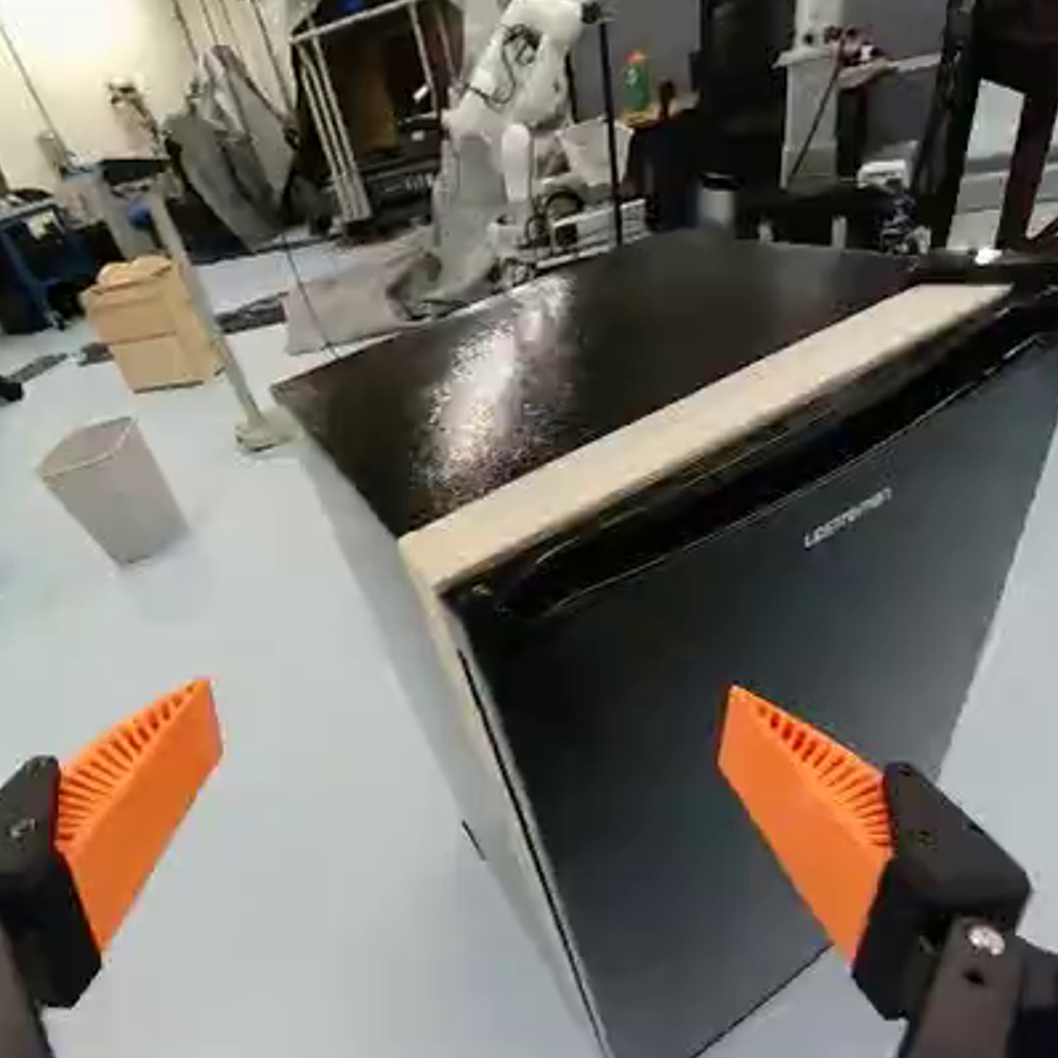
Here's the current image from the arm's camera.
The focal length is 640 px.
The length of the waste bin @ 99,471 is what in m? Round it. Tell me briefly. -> Lengthwise, the waste bin @ 99,471 comes in at around 0.4m.
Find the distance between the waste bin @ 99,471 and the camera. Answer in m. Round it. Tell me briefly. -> From the lens, the waste bin @ 99,471 is about 1.8m away.
